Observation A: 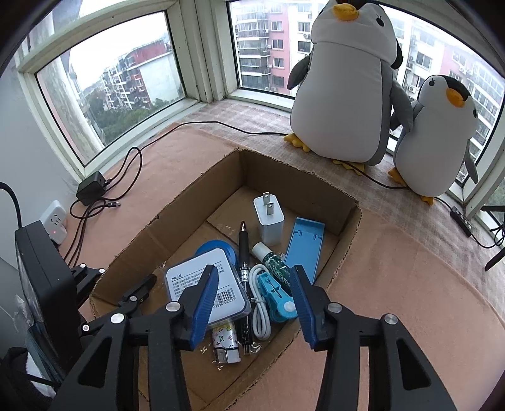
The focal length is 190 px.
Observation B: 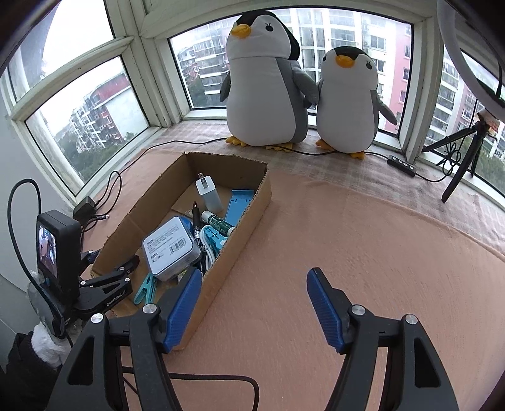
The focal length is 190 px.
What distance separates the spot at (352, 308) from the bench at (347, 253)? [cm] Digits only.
18
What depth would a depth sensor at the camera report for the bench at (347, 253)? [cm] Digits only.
23
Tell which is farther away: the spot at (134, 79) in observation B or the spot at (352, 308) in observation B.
spot at (134, 79) in observation B
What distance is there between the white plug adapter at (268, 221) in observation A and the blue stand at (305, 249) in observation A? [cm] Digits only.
6
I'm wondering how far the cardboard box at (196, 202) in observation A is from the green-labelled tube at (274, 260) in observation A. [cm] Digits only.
11
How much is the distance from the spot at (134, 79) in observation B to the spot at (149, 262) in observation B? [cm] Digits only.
59
